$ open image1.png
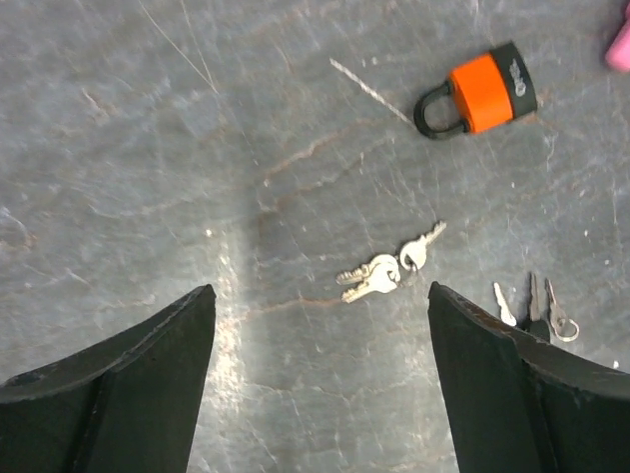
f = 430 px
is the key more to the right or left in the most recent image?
right
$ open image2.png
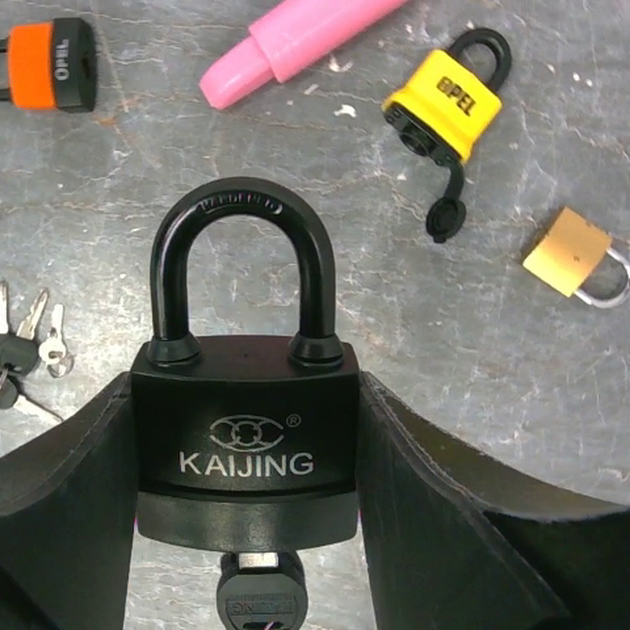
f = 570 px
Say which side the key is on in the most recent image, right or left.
left
